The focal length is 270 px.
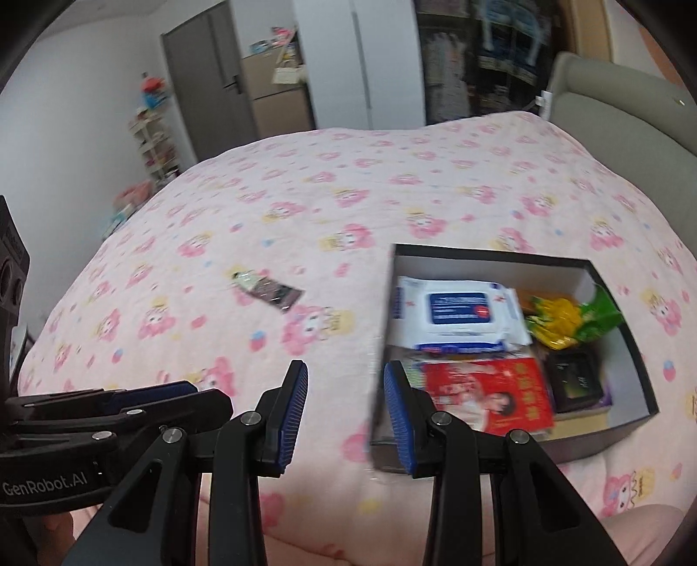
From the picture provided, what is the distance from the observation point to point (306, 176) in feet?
2.321

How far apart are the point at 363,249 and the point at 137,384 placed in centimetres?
44.3

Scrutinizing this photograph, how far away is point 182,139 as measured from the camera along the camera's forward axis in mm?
2006

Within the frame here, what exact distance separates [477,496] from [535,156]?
905 millimetres

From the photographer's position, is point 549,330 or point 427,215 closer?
point 549,330

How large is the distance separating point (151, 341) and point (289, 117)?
6.209 feet

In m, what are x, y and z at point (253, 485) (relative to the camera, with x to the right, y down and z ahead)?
(-0.024, 0.049, 0.054)

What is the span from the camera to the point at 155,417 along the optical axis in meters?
0.076

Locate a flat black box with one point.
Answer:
(575, 385)

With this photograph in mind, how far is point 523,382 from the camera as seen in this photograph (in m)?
0.224

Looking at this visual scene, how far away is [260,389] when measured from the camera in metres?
0.306

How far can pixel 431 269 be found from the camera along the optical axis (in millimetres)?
321

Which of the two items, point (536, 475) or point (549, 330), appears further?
point (549, 330)

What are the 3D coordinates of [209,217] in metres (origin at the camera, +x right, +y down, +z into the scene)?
(-0.355, -0.209, 0.618)

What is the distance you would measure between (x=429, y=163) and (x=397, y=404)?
0.785 m

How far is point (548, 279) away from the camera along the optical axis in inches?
11.34

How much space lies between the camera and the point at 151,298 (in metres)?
0.436

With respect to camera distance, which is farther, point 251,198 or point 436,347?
point 251,198
